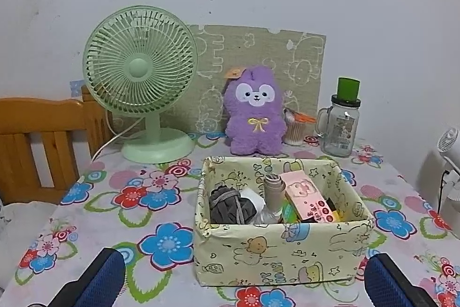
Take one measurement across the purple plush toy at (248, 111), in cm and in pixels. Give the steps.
Real size ≈ 12.3 cm
Opposite edges: (229, 113), (281, 109)
Apparent size = √((281 - 229)² + (113 - 109)²) = 52 px
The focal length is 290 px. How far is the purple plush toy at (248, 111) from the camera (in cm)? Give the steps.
Depth = focal length · real size / apparent size = 290 · 12.3 / 52 = 68.6 cm
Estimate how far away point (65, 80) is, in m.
0.662
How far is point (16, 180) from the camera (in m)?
0.745
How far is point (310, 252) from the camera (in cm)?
30.1
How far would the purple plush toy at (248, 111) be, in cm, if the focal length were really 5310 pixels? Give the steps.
Depth = focal length · real size / apparent size = 5310 · 12.3 / 52 = 1256.0 cm
